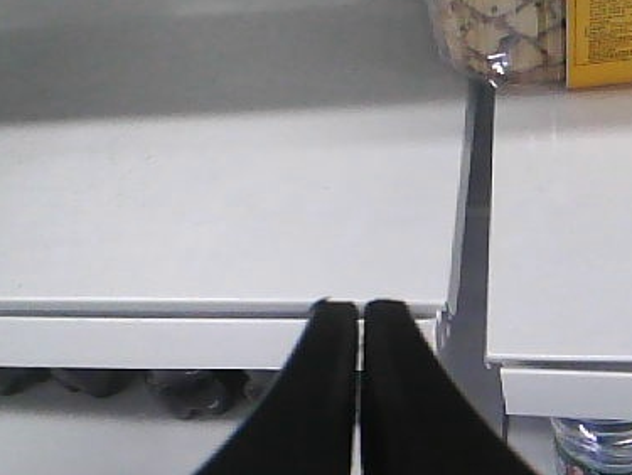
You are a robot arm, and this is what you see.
> How far back from the lens is pixel (154, 314)?
38.7 cm
> How far does pixel (621, 46) lie from the point of view of this shot?
38.0 cm
> How far does the camera sit from pixel (337, 287)?
35.8 cm
> Is pixel (405, 142) further back in the scene than pixel (614, 246)?
yes
> At what distance from the camera does pixel (0, 223) appear?
44.6 cm
> Is the separation between pixel (167, 149) and the camera under 61 cm?
yes
> Distance between pixel (167, 149) and pixel (337, 287) please
15.2 cm
